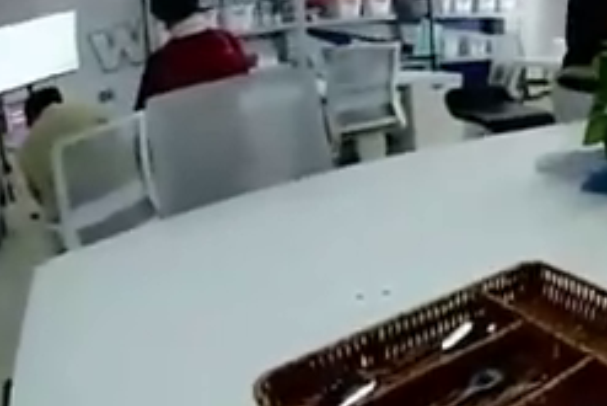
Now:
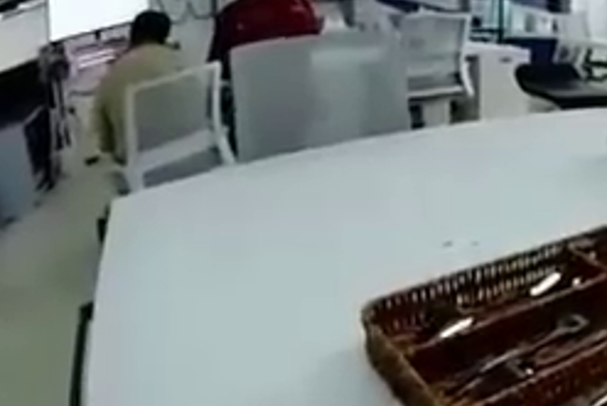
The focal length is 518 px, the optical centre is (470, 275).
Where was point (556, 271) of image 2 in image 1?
[469, 320]
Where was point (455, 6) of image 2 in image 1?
[387, 35]
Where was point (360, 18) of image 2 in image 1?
[293, 54]
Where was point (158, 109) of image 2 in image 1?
[86, 164]
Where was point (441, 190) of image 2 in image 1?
[356, 235]
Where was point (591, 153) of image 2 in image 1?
[517, 179]
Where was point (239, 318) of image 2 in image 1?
[144, 395]
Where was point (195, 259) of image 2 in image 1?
[106, 330]
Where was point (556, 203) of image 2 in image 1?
[477, 238]
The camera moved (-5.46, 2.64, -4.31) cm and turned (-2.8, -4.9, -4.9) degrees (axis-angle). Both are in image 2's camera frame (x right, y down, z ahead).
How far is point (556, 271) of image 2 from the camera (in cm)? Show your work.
Match in image 1: (469, 320)
Lens distortion: small
Corrected for the turn = (469, 320) rotated by (2.8, 4.9, 4.9) degrees = (511, 296)
Disparity in x = 511 - 556 = -45 px
Pixels from centre = 511 - 470 = 41 px
Depth = (focal length × move right - pixels from centre × move ahead) / disparity = (518 × (-5.46) - 41 × (-4.31)) / (-45) = (-2828.28 - (-176.71)) / (-45) = -2651.57 / (-45) = 58.9 cm
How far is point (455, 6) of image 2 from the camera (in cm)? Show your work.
Match in image 1: (387, 35)
Lens distortion: too large to triangulate
Depth by eye ≈ 450.4 cm
